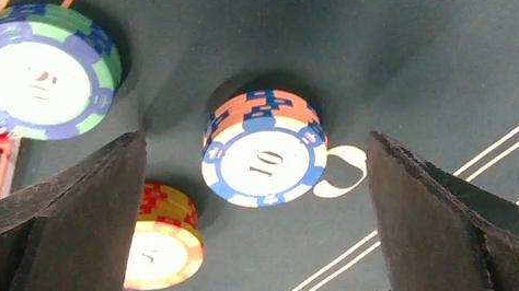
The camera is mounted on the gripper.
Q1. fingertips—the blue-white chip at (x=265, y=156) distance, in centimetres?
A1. About 0.6 centimetres.

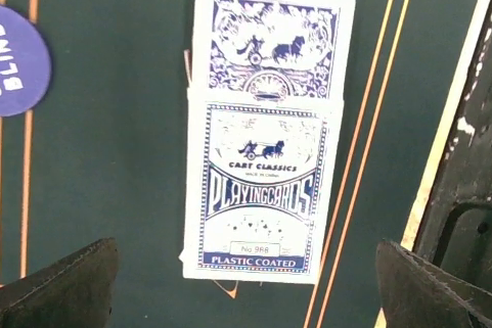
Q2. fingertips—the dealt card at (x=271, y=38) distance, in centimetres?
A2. About 8.7 centimetres.

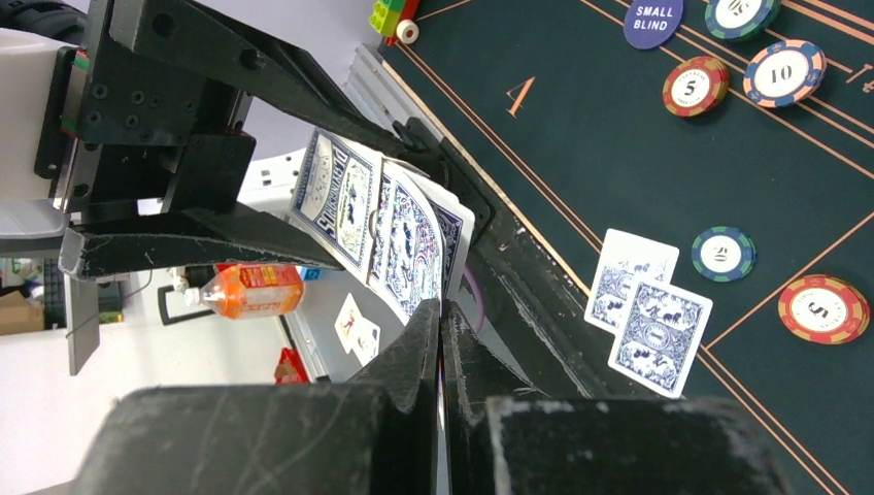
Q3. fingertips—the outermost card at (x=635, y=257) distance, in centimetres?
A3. About 28.0 centimetres.

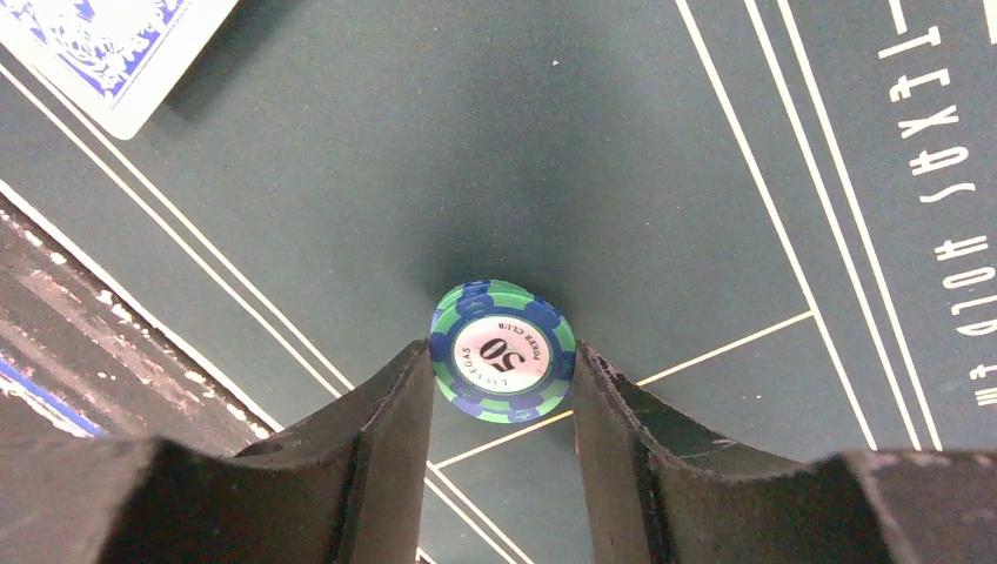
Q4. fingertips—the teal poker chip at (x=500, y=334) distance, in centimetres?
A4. About 1.3 centimetres.

